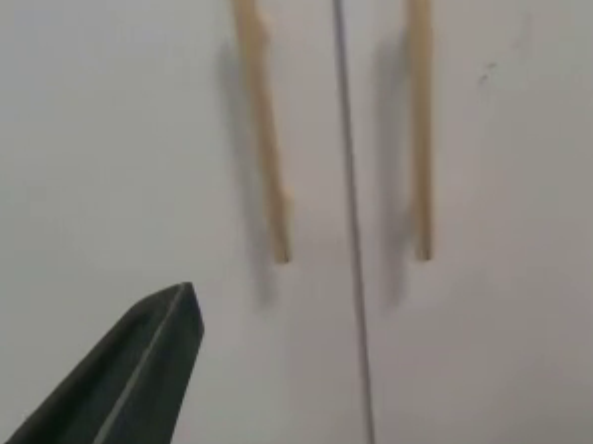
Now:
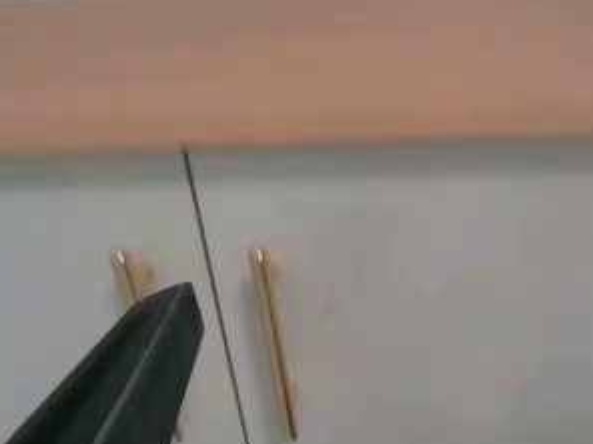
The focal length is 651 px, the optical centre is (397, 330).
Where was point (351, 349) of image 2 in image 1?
[514, 137]
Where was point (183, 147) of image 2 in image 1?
out of view
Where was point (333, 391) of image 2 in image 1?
[482, 202]
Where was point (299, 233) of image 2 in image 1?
out of view
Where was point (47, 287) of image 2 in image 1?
[144, 35]
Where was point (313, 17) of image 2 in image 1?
out of view
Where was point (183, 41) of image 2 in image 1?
out of view
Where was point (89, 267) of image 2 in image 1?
[202, 2]
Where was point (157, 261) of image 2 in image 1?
out of view
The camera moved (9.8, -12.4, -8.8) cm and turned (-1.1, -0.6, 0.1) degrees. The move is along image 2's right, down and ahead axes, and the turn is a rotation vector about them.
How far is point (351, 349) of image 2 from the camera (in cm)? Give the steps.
In image 1: (514, 137)
Lens distortion: small
Corrected for the turn = (514, 137) rotated by (1.1, 0.6, -0.1) degrees = (521, 123)
Shift in y = 123 - 349 = -226 px
Pixels from centre = 123 - 330 = -207 px
Depth = (focal length * move down - pixels from centre * move ahead) / shift = (651 * (-12.4) - (-207) * (-8.8)) / (-226) = (-8072.4 - 1821.6) / (-226) = -9894 / (-226) = 43.8 cm
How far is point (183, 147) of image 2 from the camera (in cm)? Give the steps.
In image 1: out of view, so can't triangulate
Depth ≈ 34.3 cm
